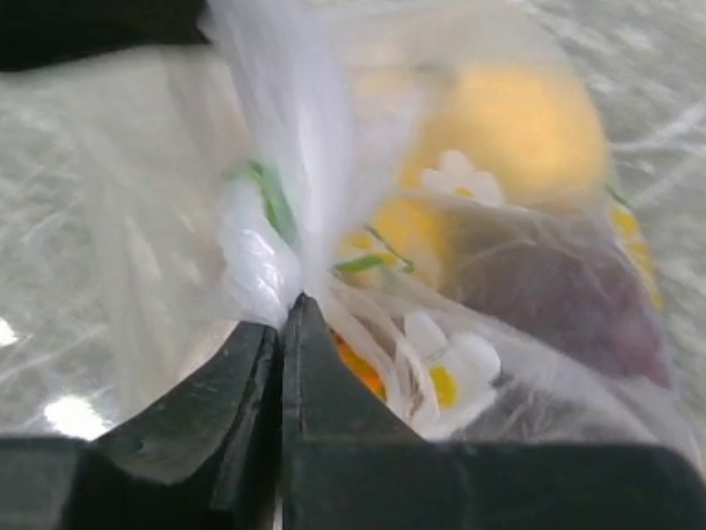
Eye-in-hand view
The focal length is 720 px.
How far from the camera would you say the point at x=120, y=292 is?
A. 14.9 inches
B. 30.7 inches
A
Estimate depth: the point at x=540, y=175.
A. 13.0 inches
B. 7.0 inches
A
What's the camera's distance to the point at x=600, y=74?
A. 15.4 inches
B. 7.5 inches
A
What is the Euclidean distance between the point at x=140, y=450 and the point at x=120, y=292?
A. 54.9 inches
B. 12.7 inches
C. 26.4 inches
B
